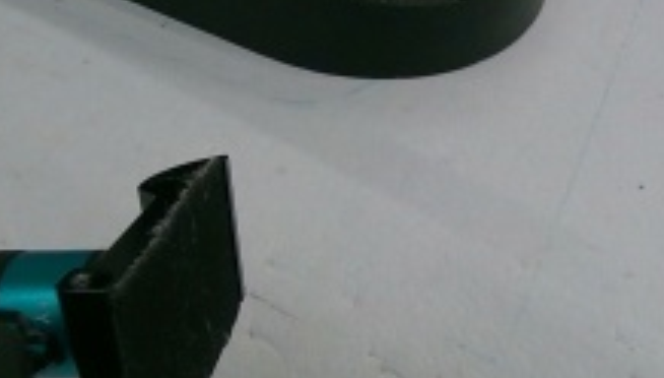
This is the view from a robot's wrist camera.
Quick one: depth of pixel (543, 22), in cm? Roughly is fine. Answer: around 25 cm
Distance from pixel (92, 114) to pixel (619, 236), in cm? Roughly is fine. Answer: around 16 cm
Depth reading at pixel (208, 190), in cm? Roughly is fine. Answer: around 10 cm
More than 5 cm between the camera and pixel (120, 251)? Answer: yes
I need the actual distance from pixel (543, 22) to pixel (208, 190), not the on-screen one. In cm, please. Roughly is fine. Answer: around 19 cm
